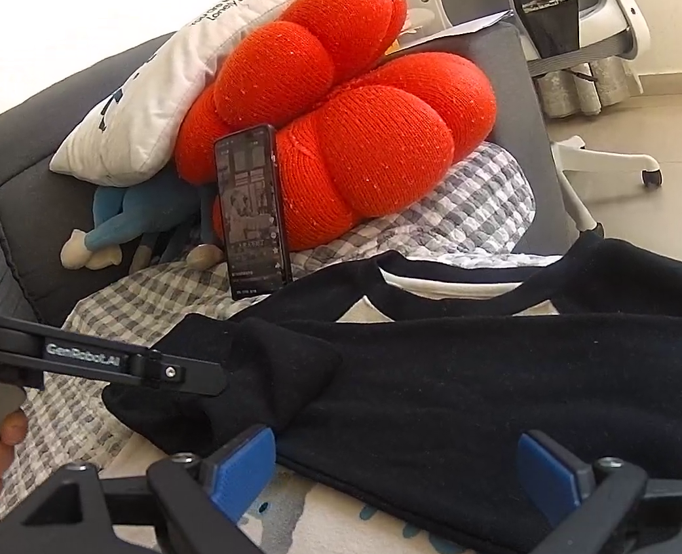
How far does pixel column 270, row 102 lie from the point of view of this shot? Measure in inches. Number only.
18.7

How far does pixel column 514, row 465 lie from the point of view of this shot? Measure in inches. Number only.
6.5

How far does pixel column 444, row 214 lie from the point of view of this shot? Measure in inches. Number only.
20.2

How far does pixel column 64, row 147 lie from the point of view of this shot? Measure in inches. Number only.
27.4

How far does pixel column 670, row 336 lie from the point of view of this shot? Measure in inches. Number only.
7.0

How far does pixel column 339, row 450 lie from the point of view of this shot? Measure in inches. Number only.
8.5

